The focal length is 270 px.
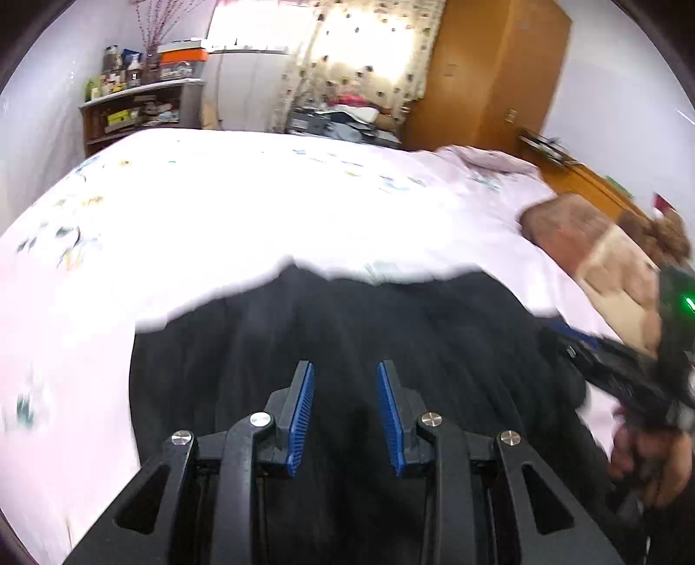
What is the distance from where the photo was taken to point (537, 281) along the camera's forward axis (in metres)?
0.475

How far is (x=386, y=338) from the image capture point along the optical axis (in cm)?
20.6

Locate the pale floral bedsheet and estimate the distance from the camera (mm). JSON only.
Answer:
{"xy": [217, 226], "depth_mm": 333}

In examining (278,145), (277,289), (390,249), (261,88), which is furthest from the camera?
(261,88)

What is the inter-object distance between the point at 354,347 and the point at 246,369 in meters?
0.078

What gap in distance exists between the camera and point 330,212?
0.442 meters

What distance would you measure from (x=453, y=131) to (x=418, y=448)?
1603 millimetres

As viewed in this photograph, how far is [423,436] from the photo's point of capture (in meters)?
0.073

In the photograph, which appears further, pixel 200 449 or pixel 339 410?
pixel 339 410

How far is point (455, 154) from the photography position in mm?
1095

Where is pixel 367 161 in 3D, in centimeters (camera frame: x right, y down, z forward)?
(7.9, -44.5, 77.4)

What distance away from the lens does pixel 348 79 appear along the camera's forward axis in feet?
4.280

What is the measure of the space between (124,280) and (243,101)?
168.7 cm

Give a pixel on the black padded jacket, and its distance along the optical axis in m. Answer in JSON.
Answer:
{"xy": [391, 348], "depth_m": 0.199}

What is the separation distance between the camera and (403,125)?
62.20 inches

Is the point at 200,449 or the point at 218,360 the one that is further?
the point at 218,360

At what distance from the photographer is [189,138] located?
62.9 centimetres

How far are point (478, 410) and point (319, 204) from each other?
40.5 cm

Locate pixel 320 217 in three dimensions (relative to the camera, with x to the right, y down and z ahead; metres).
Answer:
(-0.037, -0.133, 0.420)
